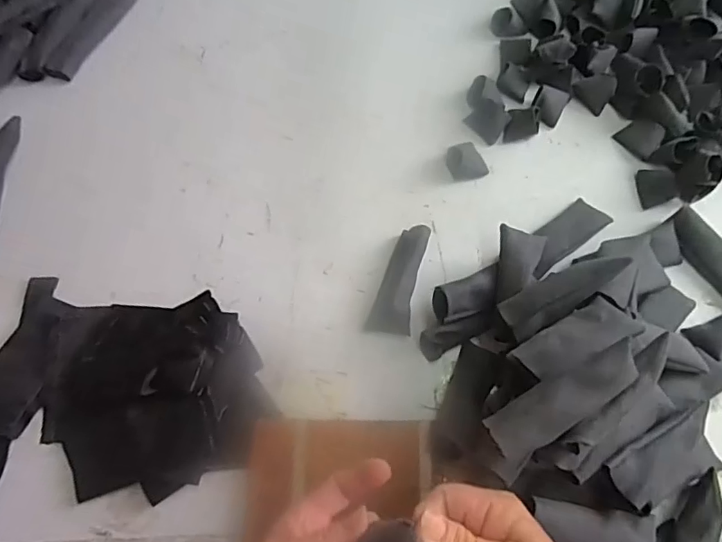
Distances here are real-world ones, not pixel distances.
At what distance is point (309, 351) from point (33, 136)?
15.00 inches

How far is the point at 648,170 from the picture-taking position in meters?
0.531

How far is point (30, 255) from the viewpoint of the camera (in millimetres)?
523

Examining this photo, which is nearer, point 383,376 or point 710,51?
point 383,376

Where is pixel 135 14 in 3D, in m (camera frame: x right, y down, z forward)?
(-0.266, -0.303, 0.656)

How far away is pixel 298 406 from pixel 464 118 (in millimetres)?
358

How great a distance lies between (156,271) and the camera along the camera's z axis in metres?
0.512

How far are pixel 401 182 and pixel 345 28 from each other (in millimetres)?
224

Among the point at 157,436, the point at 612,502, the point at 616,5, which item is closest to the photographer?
the point at 612,502

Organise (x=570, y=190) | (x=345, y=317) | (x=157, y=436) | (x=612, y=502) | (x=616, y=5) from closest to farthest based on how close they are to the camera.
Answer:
(x=612, y=502) → (x=157, y=436) → (x=345, y=317) → (x=570, y=190) → (x=616, y=5)

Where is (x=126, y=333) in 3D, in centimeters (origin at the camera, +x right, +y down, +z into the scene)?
(-20.4, 5.5, 47.7)

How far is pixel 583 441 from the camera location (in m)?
0.327

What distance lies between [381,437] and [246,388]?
0.121m

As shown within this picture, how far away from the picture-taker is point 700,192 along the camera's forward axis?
0.517 metres

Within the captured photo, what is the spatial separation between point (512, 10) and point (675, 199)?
0.291 metres

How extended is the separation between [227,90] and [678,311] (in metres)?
0.525

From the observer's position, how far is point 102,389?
0.457m

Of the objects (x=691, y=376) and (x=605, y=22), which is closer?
(x=691, y=376)

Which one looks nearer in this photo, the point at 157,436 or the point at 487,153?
the point at 157,436

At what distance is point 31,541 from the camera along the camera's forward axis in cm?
41.6

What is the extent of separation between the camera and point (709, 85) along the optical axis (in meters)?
0.562

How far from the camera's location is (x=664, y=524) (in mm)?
402

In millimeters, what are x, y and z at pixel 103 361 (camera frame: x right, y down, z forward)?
(-219, 78, 469)
